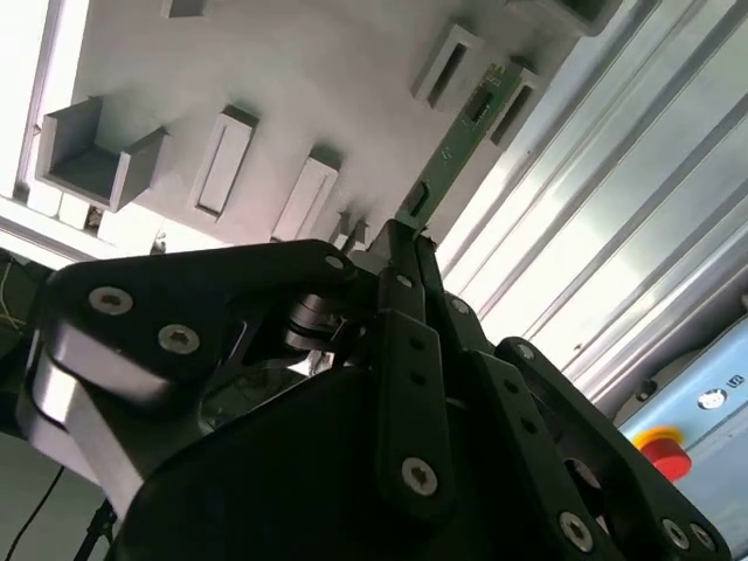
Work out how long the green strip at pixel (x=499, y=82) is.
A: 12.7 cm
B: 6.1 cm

B: 6.1 cm

